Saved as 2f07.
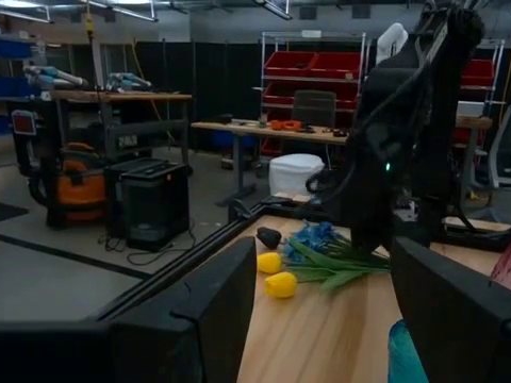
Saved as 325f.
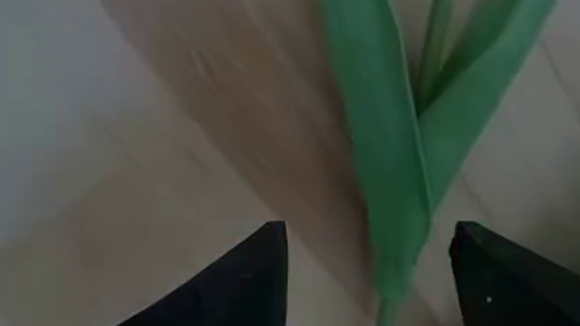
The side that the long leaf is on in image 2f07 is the right.
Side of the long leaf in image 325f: right.
